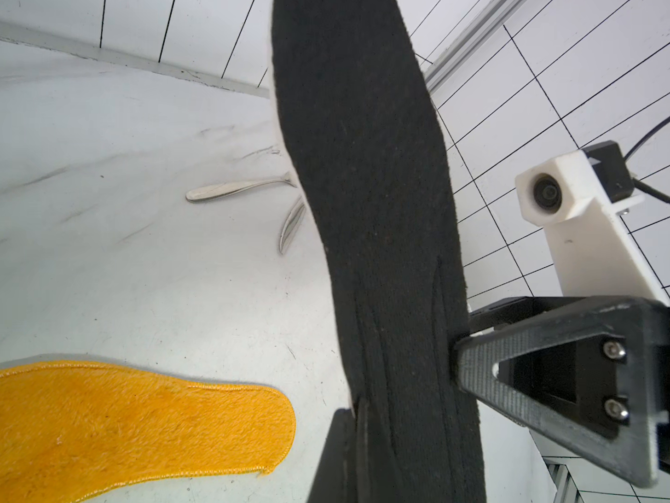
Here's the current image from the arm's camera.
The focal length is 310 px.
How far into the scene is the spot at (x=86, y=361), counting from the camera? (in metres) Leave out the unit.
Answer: 0.228
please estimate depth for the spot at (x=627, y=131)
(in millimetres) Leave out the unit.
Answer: 424
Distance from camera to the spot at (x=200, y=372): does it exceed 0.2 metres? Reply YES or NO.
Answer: YES.
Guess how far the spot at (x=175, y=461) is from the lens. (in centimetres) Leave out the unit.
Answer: 23.2
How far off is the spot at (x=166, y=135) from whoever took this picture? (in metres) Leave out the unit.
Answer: 0.332
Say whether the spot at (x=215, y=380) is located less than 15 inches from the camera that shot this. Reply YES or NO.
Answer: YES.
